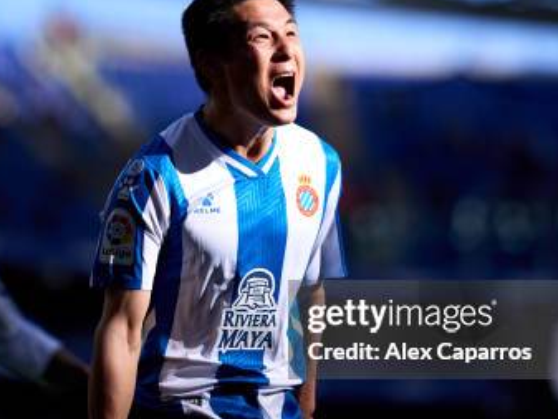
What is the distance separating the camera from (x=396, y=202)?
189 feet

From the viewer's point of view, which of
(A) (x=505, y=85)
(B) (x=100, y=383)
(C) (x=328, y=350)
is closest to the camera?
(B) (x=100, y=383)

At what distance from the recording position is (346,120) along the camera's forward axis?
2331 inches

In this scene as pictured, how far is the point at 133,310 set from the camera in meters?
7.30

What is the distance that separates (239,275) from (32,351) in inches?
128

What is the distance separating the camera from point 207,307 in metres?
7.54

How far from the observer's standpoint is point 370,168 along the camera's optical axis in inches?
2300

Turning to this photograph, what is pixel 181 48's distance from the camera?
6579 centimetres

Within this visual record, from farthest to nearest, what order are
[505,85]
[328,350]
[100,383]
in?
[505,85] > [328,350] > [100,383]

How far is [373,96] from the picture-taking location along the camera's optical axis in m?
59.5

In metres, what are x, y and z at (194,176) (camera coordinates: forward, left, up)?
(7.56, 0.21, 0.08)

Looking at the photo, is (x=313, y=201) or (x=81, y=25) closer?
(x=313, y=201)

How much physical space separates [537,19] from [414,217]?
5710mm

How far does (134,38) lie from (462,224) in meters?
11.0

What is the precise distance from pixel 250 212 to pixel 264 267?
0.47ft

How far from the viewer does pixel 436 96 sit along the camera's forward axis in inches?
2296

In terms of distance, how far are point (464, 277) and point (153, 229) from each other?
159 ft

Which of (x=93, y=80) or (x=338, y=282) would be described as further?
(x=93, y=80)

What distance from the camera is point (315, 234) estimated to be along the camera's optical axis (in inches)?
312

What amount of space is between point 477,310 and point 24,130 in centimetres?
5218

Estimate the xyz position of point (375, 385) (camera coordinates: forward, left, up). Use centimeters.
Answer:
(5753, -183, -335)

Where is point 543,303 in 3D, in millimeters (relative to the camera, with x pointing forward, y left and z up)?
(19662, -1722, -614)
